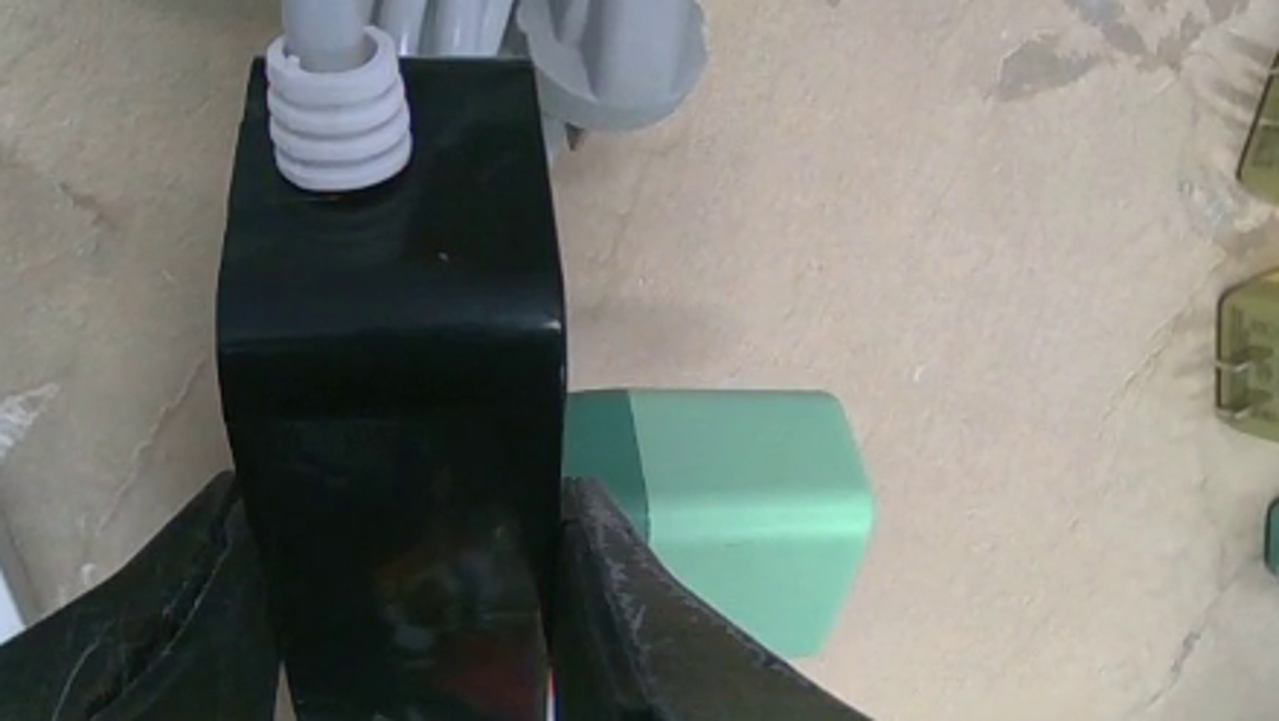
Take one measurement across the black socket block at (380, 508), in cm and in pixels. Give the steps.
Real size ≈ 3.1 cm
Opposite edges: (245, 508), (556, 508)
Size in the image = 556 − 245 = 311 px
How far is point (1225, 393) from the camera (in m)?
0.34
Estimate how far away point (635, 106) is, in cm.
18.7
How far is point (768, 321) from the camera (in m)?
0.27
